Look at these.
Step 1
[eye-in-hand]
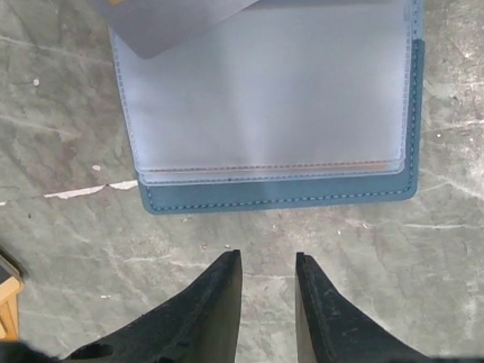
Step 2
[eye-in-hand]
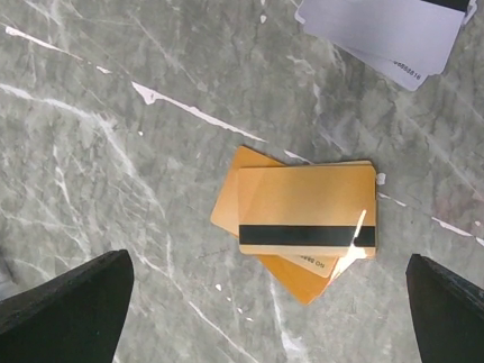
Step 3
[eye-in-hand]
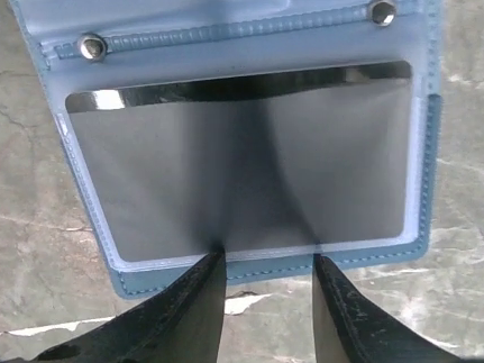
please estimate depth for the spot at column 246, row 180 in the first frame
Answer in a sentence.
That's 0.177 meters.
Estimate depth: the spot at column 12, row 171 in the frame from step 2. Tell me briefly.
Looks like 0.377 meters.
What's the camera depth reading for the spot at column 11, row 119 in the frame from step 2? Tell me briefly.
Somewhere near 0.374 meters.
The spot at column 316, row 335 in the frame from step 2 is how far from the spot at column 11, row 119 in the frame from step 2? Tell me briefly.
About 0.268 meters apart.
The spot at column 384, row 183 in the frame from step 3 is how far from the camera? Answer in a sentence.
Its depth is about 0.131 meters.
